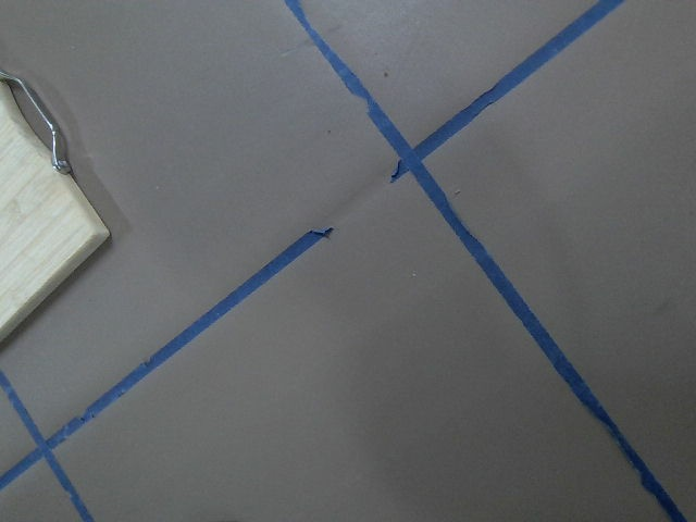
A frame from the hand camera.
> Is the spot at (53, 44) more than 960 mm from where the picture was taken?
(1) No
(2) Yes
(1) No
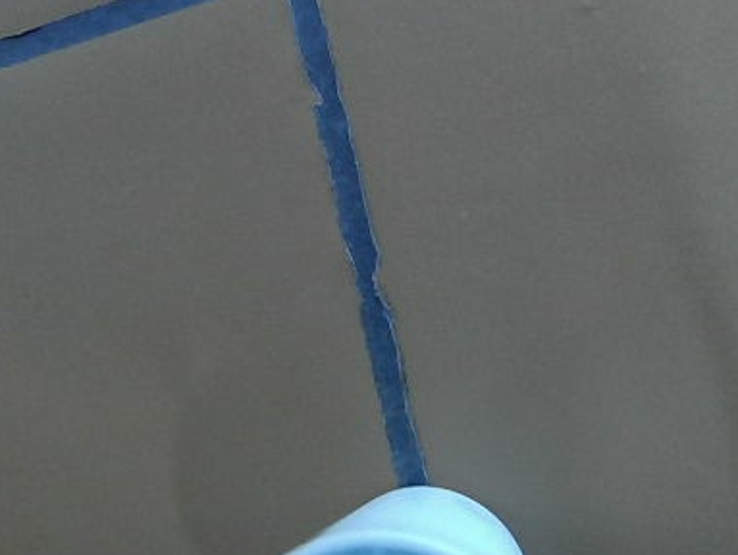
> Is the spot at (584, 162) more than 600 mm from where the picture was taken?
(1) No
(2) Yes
(1) No
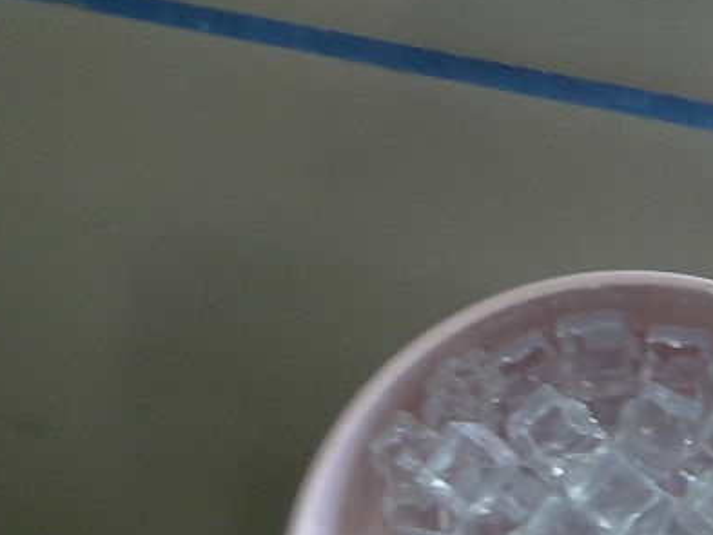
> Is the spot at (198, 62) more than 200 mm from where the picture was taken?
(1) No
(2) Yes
(2) Yes
